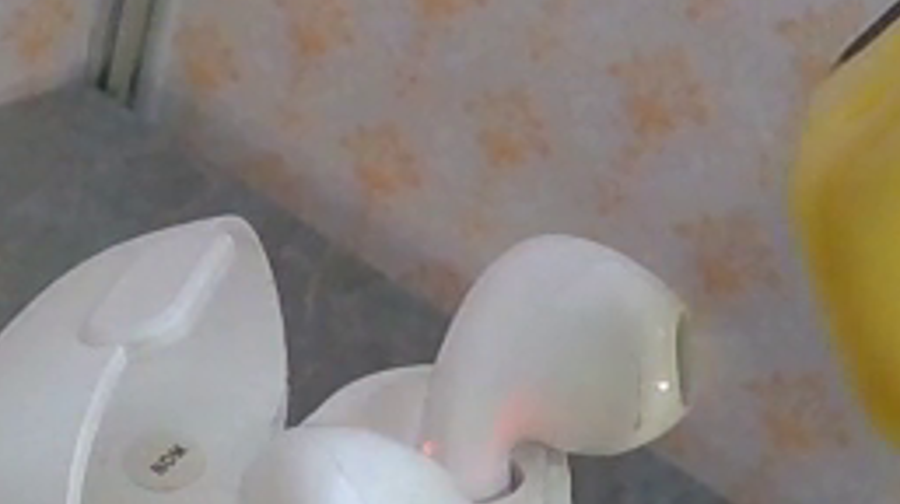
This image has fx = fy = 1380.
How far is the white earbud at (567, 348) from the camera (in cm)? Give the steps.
Actual size ≈ 1.8 cm
Edges: (429, 398), (680, 308)
Size in the image = √((680 - 429)² + (398 - 308)²) = 267 px
Distance = focal length × actual size / size in the image = 1380 × 1.8 / 267 = 9.3 cm
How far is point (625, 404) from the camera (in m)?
0.087
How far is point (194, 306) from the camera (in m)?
0.088
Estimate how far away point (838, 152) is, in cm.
7.5
